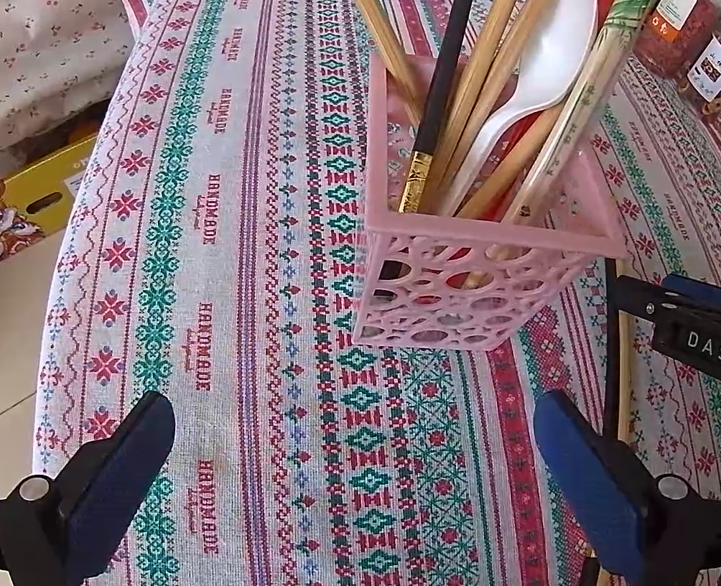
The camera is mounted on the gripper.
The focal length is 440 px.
Query: Relative to the surface at x=329, y=543, how far back does the surface at x=617, y=416 sit? Use a full sentence.
Result: With the surface at x=329, y=543 set to zero depth, the surface at x=617, y=416 sits at 3.1 centimeters.
Query: Relative to the surface at x=495, y=291, how far back does the surface at x=671, y=416 sit? Use a full sentence.
Result: With the surface at x=495, y=291 set to zero depth, the surface at x=671, y=416 sits at 5.0 centimeters.
Query: Relative to the surface at x=600, y=40, how far back does the surface at x=459, y=187 sit? Use a full sentence.
Result: With the surface at x=600, y=40 set to zero depth, the surface at x=459, y=187 sits at 5.1 centimeters.
Query: What is the distance between the camera and the surface at x=514, y=18? Use a full sentence.
Result: The surface at x=514, y=18 appears at a camera distance of 12.4 centimeters.
